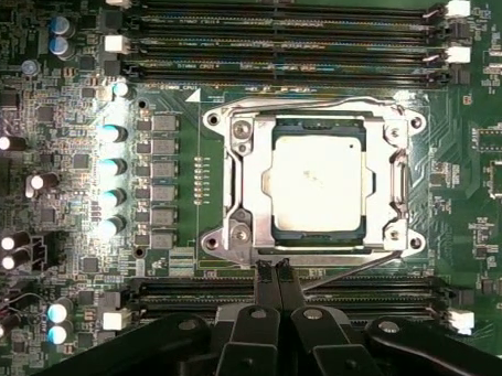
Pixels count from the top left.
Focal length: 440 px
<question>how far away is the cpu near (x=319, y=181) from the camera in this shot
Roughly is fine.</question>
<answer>approximately 20 centimeters</answer>
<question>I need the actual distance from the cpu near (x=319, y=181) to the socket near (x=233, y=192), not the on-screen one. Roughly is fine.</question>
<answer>approximately 4 centimeters</answer>
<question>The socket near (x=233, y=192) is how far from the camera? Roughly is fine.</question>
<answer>approximately 20 centimeters</answer>
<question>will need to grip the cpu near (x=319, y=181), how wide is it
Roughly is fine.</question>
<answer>approximately 4 centimeters</answer>
